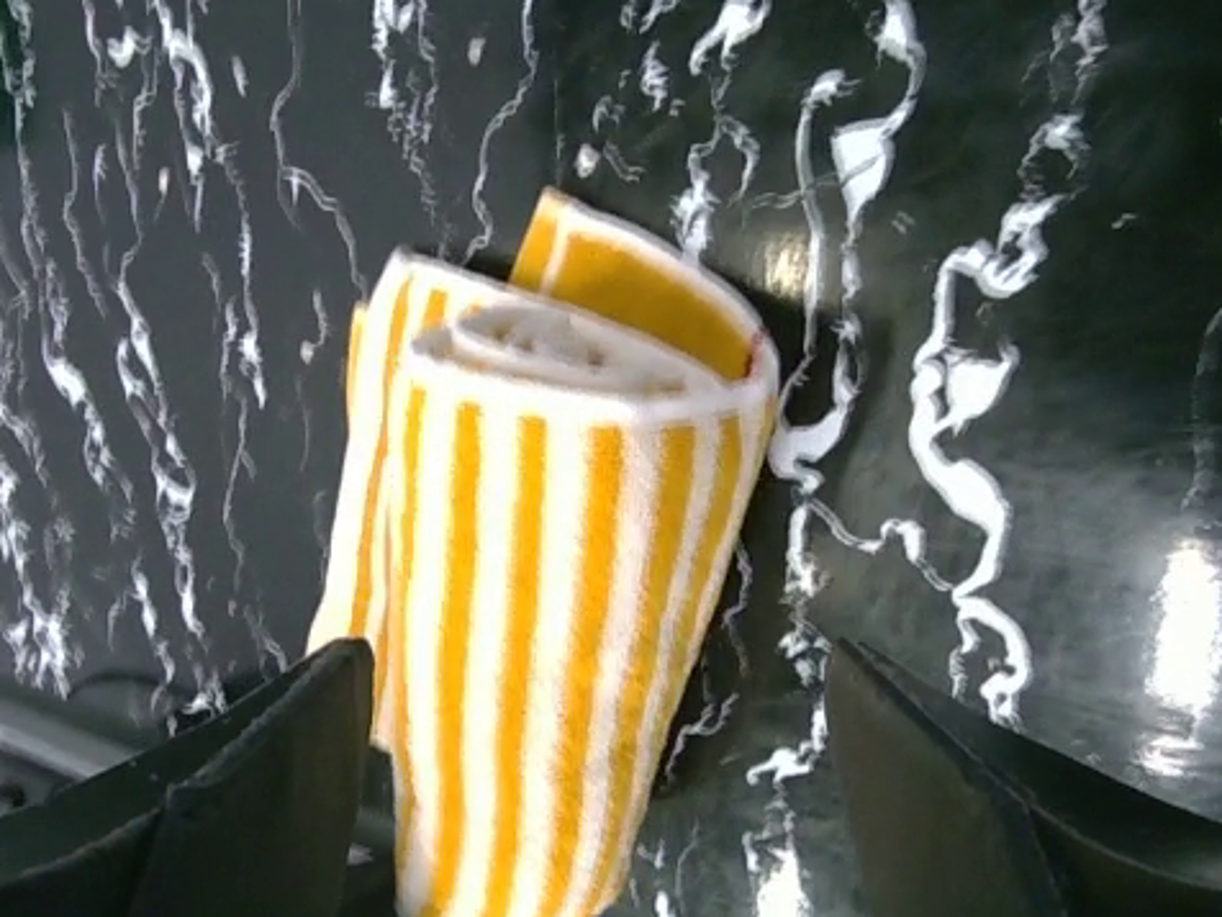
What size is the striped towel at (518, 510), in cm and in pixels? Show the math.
Physical size ~ 19.6 cm
Edges: (398, 878), (613, 221)
Size in pixels = sqrt((613 - 398)**2 + (878 - 221)**2) = 691 px
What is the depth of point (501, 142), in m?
0.298
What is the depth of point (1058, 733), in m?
0.264
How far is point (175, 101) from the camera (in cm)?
36.3
